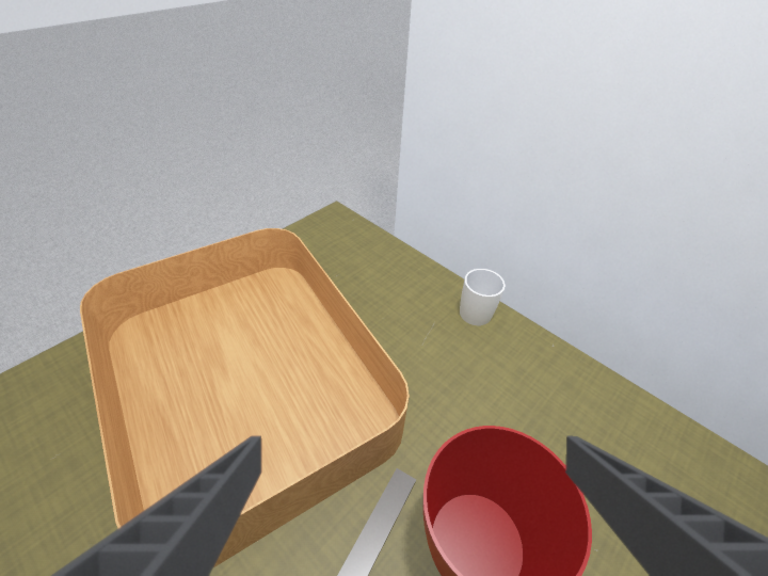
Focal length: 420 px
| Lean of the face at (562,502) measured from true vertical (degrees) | 8 |
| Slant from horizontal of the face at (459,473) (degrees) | 80 |
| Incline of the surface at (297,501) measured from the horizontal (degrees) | 90 |
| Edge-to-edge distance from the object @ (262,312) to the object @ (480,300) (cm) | 13 |
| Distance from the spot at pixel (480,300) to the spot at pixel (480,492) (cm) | 20 |
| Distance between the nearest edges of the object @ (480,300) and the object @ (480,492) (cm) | 18 |
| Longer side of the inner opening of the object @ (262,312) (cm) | 30 |
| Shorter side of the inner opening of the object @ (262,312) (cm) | 23 |
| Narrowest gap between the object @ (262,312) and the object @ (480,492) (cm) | 5 |
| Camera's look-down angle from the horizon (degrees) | 45 |
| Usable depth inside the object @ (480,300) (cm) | 5 |
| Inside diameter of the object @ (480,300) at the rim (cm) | 4 |
